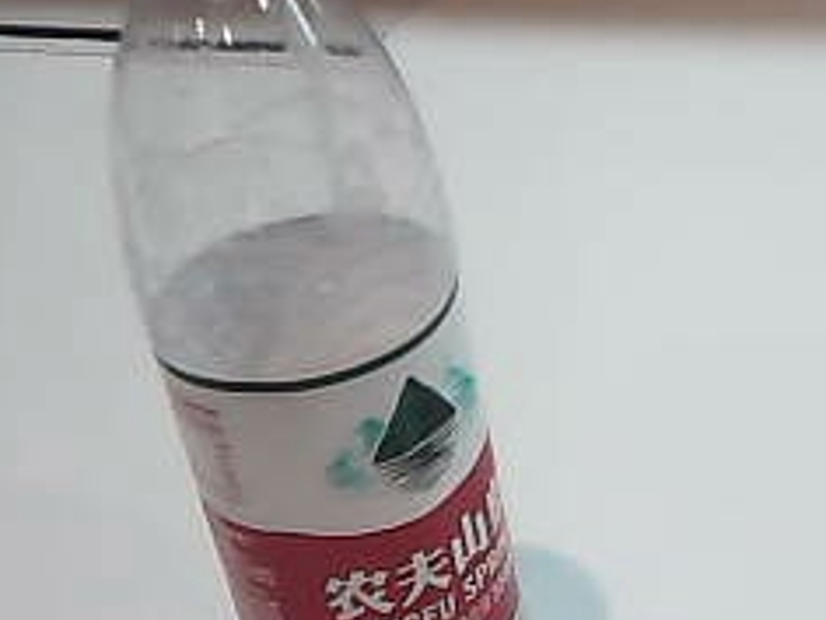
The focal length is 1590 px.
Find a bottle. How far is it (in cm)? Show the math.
Position in the image: (288, 239)
Edge pixels: (156, 347), (455, 272)
Size in the image = sqrt((455 - 156)^2 + (347 - 272)^2) = 308 px
True size ≈ 5.9 cm
Depth = focal length * true size / size in the image = 1590 * 5.9 / 308 = 30.5 cm
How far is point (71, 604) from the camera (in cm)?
44.1
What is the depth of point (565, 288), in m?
0.55
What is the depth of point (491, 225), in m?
0.59
